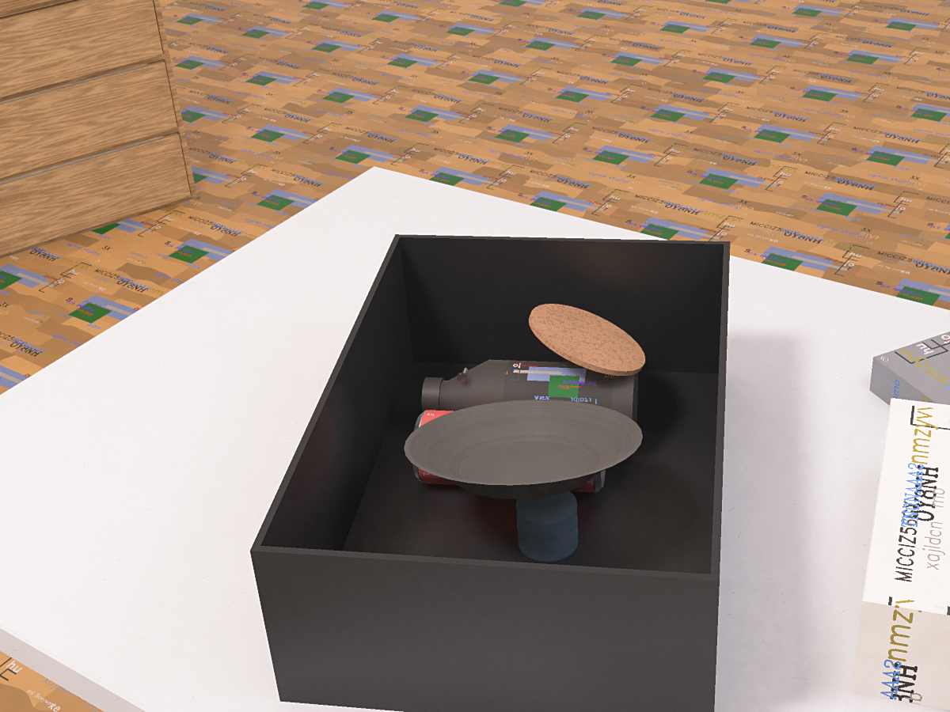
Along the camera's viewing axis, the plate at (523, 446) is 0.949 m out.
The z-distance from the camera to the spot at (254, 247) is 1.346 m.
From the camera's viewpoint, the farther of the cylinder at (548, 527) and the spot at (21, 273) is the spot at (21, 273).
